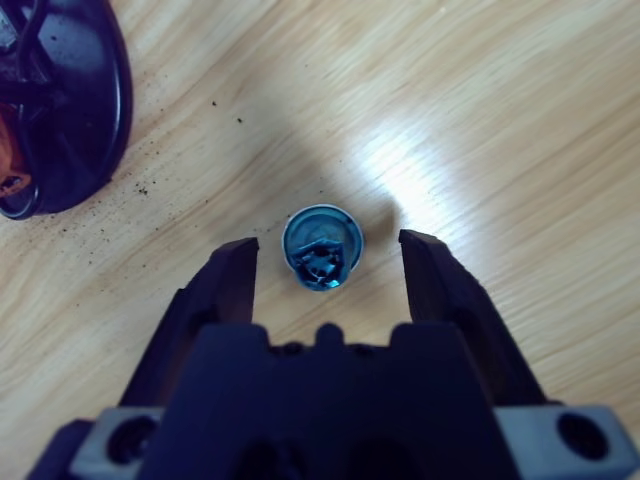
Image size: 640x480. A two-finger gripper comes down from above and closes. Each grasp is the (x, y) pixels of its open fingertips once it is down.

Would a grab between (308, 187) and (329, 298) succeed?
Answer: Yes

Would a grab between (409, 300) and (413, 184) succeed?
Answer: No

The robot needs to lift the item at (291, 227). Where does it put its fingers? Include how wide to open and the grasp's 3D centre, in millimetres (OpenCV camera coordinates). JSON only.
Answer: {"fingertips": [[268, 193], [370, 294]], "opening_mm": 63, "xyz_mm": [-3, -3, 128]}

